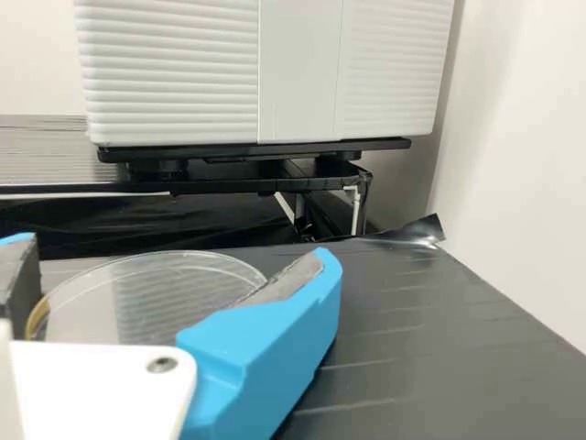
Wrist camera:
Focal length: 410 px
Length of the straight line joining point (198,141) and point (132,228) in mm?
424
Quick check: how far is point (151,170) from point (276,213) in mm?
383
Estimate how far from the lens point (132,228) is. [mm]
695
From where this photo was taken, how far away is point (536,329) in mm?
162
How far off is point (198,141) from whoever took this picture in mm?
326
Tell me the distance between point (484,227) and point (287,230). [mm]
378
